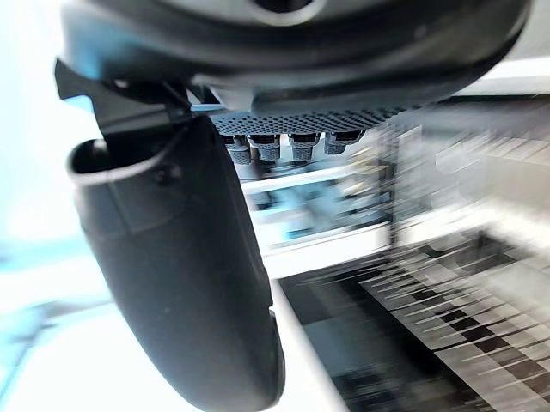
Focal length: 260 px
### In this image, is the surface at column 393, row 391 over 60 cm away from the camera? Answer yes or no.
No

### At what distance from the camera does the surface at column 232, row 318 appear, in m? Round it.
0.07

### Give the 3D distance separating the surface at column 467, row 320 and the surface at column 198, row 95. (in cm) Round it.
49

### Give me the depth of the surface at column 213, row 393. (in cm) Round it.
7

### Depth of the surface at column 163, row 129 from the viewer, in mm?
52

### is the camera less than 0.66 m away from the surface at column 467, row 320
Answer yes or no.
Yes

